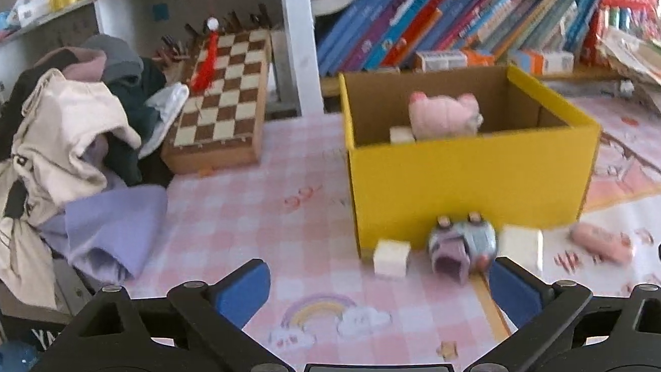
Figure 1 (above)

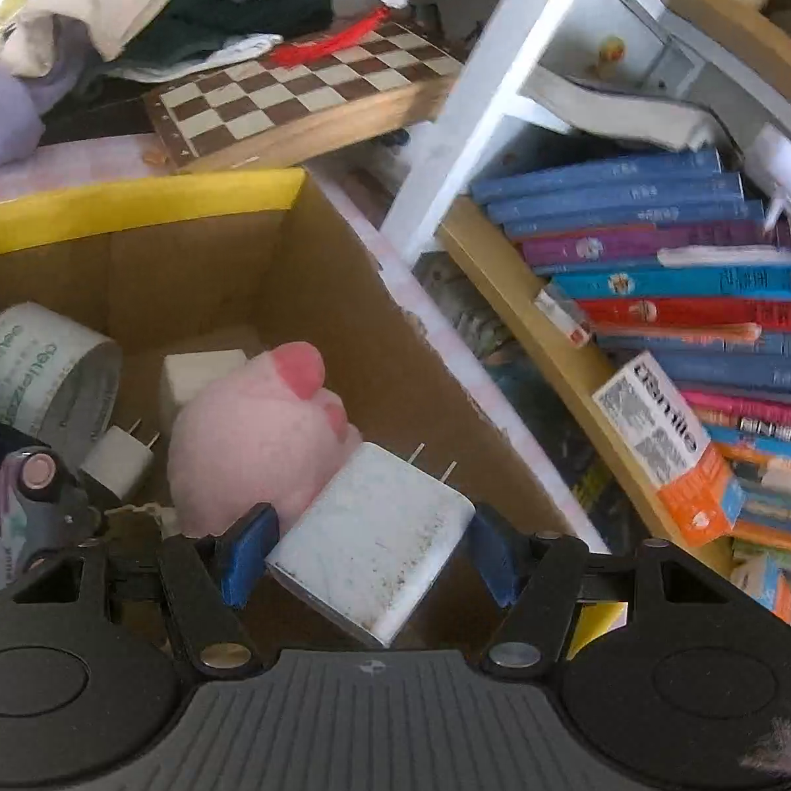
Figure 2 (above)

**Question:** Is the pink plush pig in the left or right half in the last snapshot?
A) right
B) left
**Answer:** B

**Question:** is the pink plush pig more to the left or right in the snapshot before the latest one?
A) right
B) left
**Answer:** A

